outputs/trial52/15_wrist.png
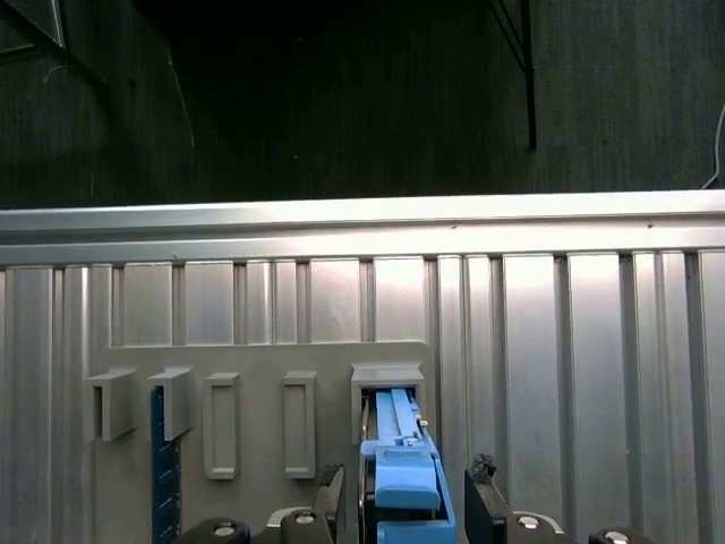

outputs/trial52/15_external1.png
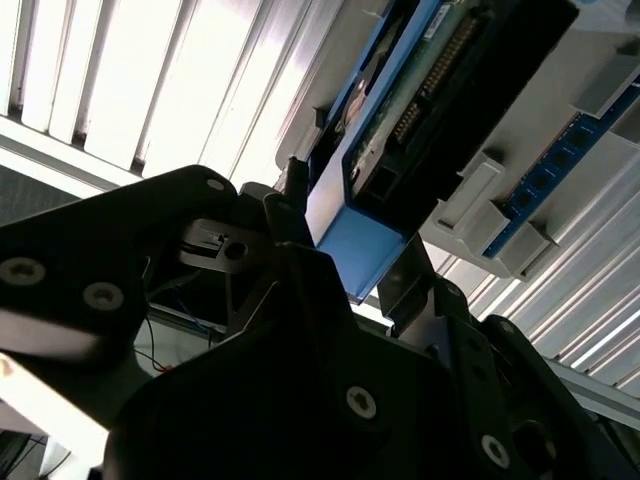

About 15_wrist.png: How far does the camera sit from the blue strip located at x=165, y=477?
Maybe 250 mm.
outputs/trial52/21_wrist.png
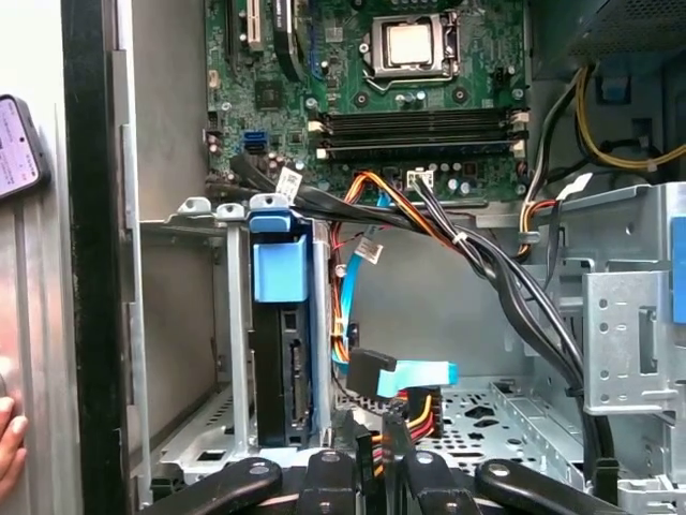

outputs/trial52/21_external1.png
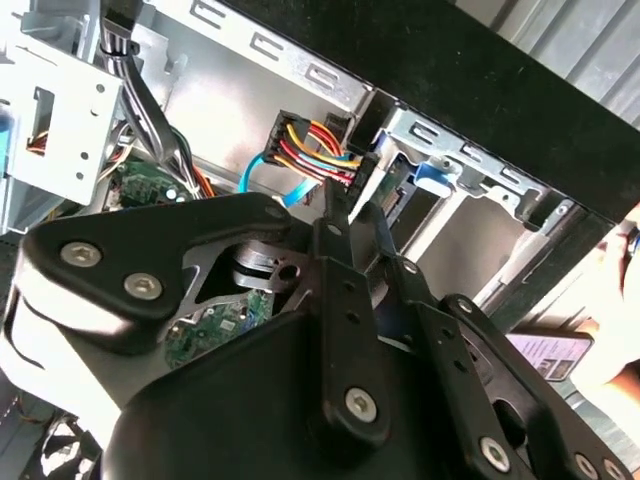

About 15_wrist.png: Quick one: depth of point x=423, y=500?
Looks like 114 mm.
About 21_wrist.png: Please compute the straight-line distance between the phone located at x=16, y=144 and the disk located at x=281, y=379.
317 mm
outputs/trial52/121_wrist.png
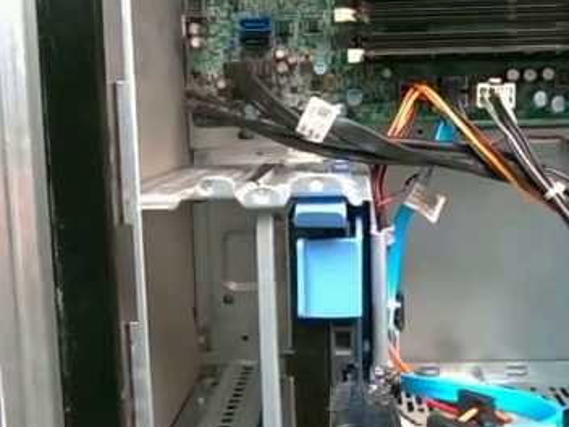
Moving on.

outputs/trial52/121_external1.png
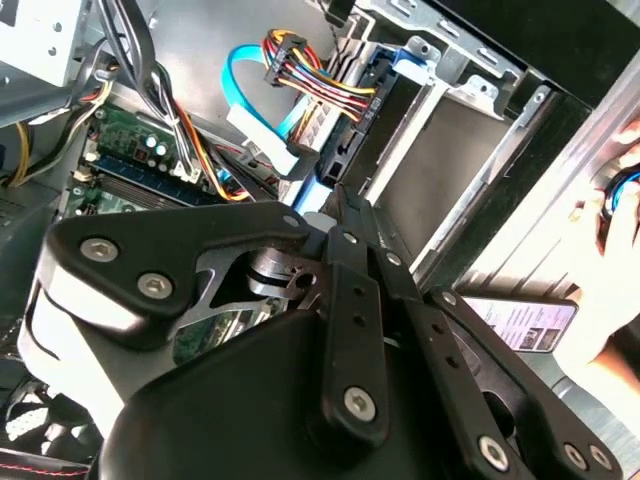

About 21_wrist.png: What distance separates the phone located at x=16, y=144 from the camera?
Somewhere near 342 mm.
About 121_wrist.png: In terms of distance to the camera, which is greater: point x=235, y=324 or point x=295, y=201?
Point x=235, y=324 lies farther out.
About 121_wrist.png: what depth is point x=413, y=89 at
Approximately 306 mm.
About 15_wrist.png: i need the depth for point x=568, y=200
I'd estimate 273 mm.
